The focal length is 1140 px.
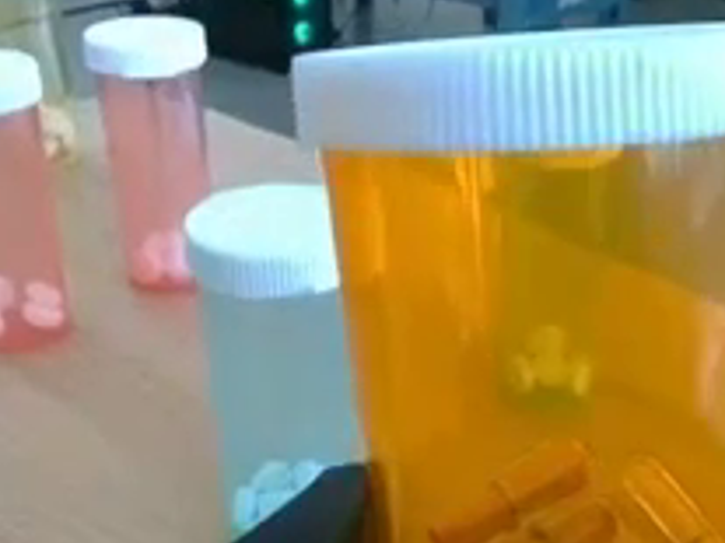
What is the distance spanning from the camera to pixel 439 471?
3.93 inches

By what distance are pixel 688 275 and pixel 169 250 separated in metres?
0.211

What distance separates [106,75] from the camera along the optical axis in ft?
0.875

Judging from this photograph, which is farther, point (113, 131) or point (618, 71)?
point (113, 131)

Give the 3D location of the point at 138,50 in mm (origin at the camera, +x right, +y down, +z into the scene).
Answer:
(-50, -50, 264)

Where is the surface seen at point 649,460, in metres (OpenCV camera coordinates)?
(0.025, 0.016, 0.095)

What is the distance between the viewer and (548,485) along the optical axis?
9.6 centimetres

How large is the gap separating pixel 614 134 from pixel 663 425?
2.7cm

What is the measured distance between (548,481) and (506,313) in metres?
0.015

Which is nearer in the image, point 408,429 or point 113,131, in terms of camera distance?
point 408,429

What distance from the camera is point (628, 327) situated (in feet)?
0.300

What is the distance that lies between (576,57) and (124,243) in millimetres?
223

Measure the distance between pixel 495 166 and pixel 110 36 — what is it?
197 millimetres

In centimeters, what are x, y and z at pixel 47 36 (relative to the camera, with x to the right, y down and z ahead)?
(-9.3, -7.0, 35.2)

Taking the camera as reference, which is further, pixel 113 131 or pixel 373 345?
pixel 113 131

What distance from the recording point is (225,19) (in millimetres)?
3733

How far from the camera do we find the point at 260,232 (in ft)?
0.584

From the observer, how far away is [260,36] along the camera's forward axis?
368.8 cm

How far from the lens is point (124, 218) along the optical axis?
0.947 ft

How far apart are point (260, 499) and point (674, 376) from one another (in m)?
0.124

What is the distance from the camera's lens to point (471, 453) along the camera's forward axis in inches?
3.85
